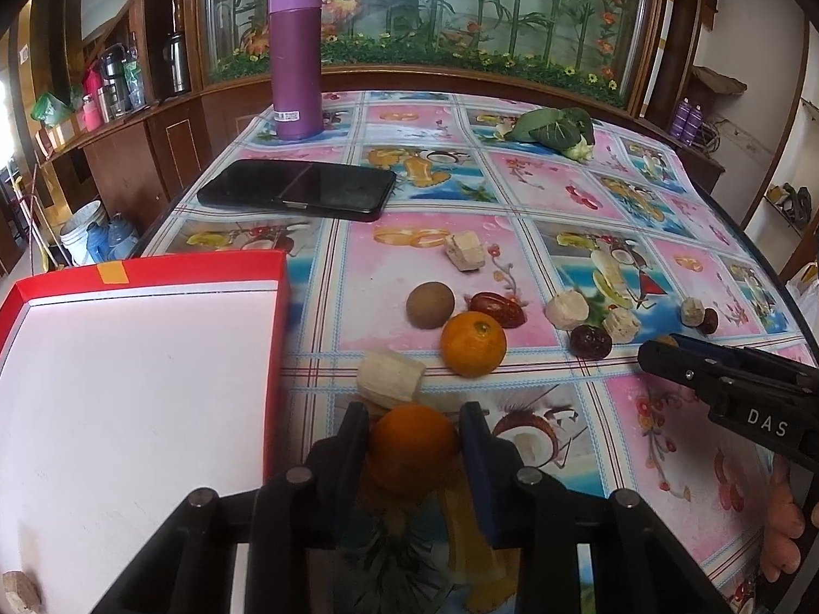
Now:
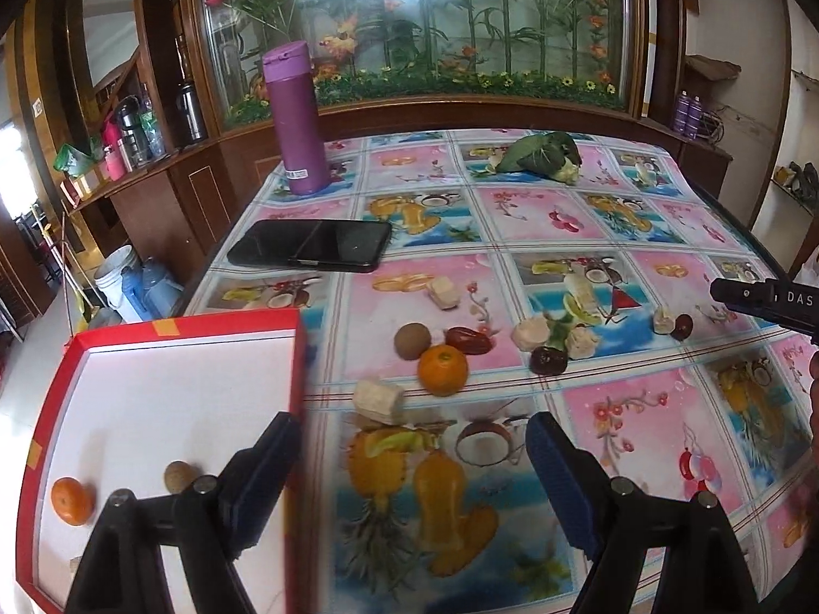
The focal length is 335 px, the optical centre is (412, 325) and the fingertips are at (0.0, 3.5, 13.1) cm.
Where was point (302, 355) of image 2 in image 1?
[285, 315]
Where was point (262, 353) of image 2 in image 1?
[233, 309]
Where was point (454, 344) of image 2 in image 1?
[486, 313]
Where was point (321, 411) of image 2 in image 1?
[307, 390]
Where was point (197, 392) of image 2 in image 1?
[150, 354]
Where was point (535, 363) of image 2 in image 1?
[577, 344]
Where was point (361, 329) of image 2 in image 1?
[360, 287]
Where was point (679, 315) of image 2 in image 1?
[706, 308]
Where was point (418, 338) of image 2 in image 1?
[438, 302]
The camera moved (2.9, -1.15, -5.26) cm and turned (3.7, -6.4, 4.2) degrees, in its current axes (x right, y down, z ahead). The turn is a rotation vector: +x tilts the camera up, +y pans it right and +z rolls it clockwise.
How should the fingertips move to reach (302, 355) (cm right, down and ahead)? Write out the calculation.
Same point in image 1: (285, 315)
Lens distortion: small
Corrected for the turn = (285, 315) rotated by (-3.7, 6.4, -4.2) degrees = (327, 344)
Disparity in x = 327 - 302 = 25 px
Pixels from centre = 327 - 412 = -85 px
Depth = (focal length * move right - pixels from centre * move ahead) / disparity = (335 * 2.9 - (-85) * (-5.26)) / 25 = (971.5 - 447.1) / 25 = 524.4 / 25 = 21.0 cm
Right of the camera ~ -7.2 cm
Down from the camera ~ 2.0 cm
Offset = (right, down, depth) - fingertips = (-7.2, 2.0, 21.0) - (0.0, 3.5, 13.1) = (-7.2, -1.5, 7.9) cm
Would closing now pinch that exact spot? no
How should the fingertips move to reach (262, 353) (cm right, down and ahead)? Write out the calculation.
Same point in image 1: (233, 309)
Lens distortion: too large to triangulate
Depth ~ 22.9 cm
Right of the camera ~ -11.1 cm
Down from the camera ~ 2.0 cm
Offset = (right, down, depth) - fingertips = (-11.1, 2.0, 22.9) - (0.0, 3.5, 13.1) = (-11.1, -1.5, 9.8) cm
Would closing now pinch that exact spot? no
